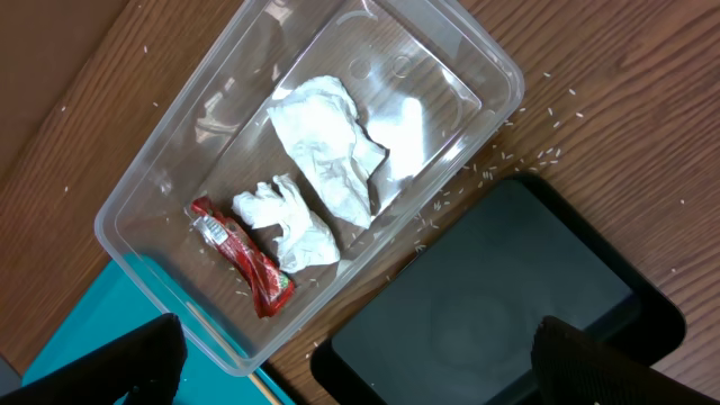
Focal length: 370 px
what sideways move puts the gripper in line with the red wrapper at <226, 236> in m? Roughly is fine.
Answer: left: 0.13 metres
How far must the end effector move forward until its tips are level with the red wrapper at <226, 236> in m? Roughly is fine.
Answer: 0.25 metres
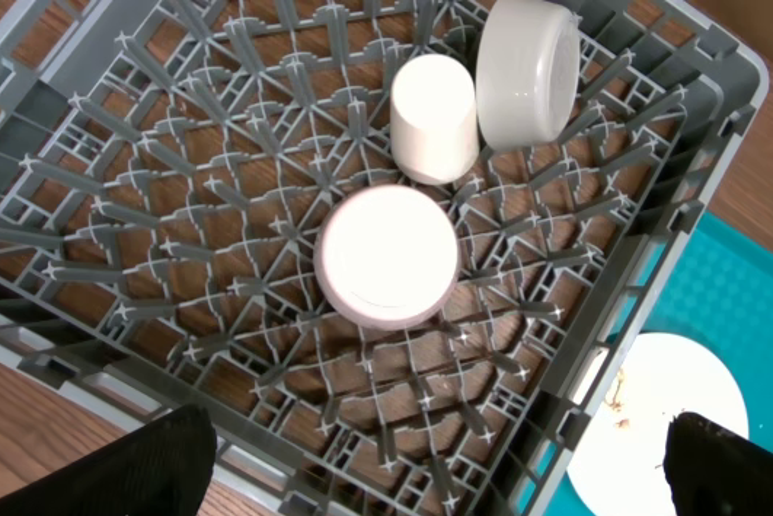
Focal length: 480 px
what sideways move puts the gripper in line with the large white plate at <676, 379> in m? Roughly is fine.
Answer: right: 0.23 metres
How far must the end effector move forward until its tips are level with the large white plate at <676, 379> in m? Roughly is fine.
Answer: 0.29 metres
